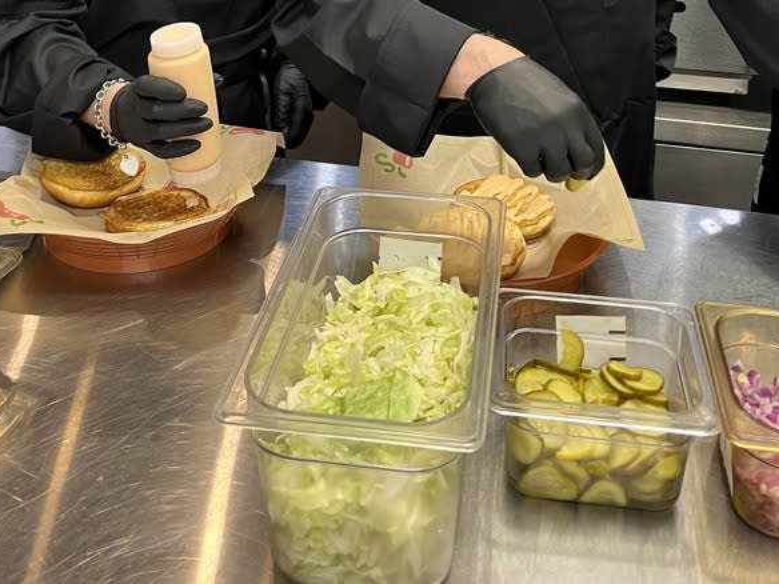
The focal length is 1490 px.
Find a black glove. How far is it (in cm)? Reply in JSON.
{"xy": [538, 120], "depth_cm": 141.6}
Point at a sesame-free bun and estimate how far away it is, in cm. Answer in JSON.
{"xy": [90, 180], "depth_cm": 166.6}
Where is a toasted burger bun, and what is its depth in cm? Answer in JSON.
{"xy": [155, 210], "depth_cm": 162.1}
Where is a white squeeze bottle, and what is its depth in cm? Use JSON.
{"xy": [198, 84], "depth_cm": 157.5}
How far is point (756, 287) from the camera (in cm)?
159.8
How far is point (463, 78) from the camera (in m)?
1.49
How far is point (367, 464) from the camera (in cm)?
115.3
